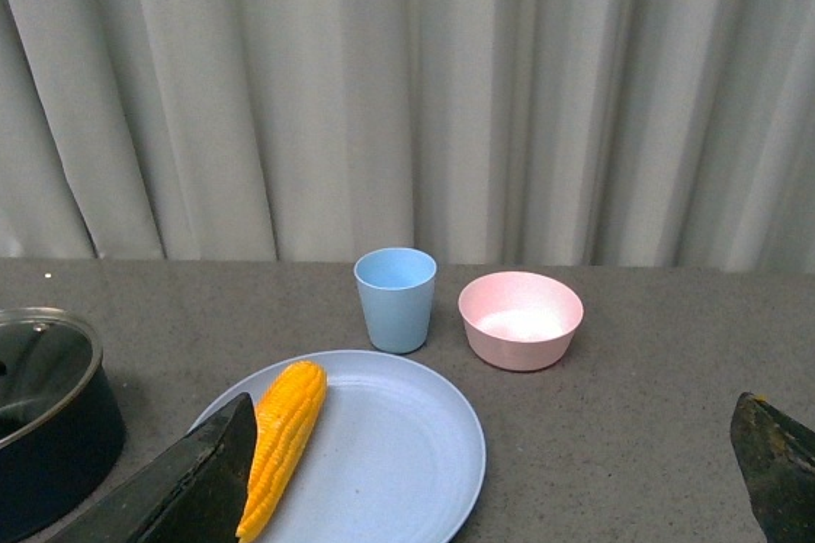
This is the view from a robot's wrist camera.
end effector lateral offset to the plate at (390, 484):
left 4.2 cm
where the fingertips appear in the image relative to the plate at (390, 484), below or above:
above
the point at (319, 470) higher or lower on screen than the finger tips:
lower
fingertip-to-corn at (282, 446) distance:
33.9 cm
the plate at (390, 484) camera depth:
42.3 cm
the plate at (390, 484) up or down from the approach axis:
down
